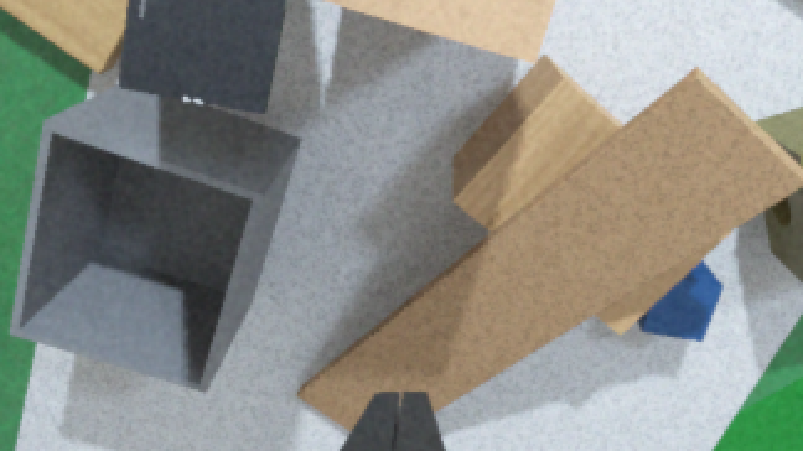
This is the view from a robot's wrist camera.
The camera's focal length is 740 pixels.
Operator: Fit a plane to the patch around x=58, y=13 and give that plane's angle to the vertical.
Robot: Approximately 90°.
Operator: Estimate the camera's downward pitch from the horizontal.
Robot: Approximately 68°.
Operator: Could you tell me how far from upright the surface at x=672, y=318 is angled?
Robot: Approximately 90°.
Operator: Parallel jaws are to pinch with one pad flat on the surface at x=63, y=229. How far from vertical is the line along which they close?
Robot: Approximately 90°.
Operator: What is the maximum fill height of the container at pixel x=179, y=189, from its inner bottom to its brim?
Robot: Approximately 7 centimetres.
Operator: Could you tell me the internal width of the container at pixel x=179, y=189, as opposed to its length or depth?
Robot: Approximately 7 centimetres.
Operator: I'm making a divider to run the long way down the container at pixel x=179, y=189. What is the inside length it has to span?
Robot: Approximately 8 centimetres.
